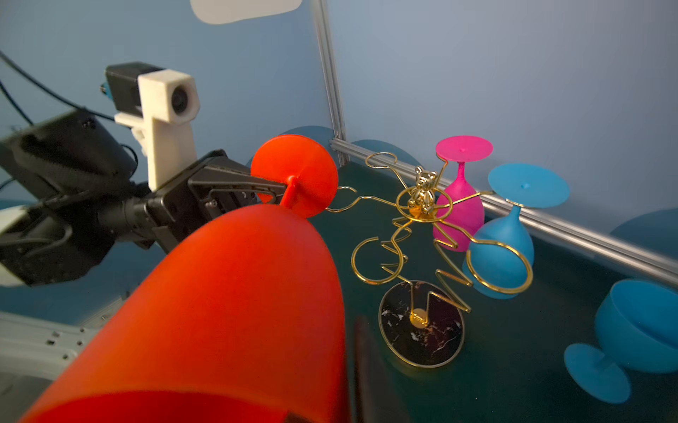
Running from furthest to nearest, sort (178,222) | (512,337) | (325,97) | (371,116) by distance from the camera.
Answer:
1. (325,97)
2. (371,116)
3. (512,337)
4. (178,222)

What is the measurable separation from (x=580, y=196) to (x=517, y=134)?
0.556ft

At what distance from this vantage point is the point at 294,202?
20.7 centimetres

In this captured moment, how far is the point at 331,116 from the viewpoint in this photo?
3.005 ft

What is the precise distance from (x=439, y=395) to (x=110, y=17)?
2.909 ft

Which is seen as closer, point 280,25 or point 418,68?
point 418,68

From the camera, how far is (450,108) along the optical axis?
59.1 cm

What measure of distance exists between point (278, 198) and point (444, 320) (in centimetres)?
41.2

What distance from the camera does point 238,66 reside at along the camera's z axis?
2.132ft

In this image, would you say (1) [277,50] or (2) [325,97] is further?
(2) [325,97]

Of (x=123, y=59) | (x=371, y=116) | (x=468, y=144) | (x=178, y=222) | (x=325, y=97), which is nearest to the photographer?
(x=178, y=222)

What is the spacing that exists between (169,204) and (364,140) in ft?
2.501

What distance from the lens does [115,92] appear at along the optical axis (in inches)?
6.64

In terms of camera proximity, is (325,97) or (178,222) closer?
(178,222)

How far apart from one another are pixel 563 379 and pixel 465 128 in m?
0.478

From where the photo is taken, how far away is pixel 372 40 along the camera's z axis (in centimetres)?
65.6

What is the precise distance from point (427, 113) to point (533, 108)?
0.232 m

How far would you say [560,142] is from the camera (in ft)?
1.531

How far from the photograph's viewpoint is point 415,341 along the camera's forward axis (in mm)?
431

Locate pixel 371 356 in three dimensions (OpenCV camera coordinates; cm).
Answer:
(0.9, 4.5, 7.0)

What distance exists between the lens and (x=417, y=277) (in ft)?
1.795

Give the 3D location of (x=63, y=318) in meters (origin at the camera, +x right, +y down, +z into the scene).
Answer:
(-0.685, 0.290, 0.589)

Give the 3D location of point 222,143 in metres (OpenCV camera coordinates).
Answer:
(-0.342, -0.137, 0.690)
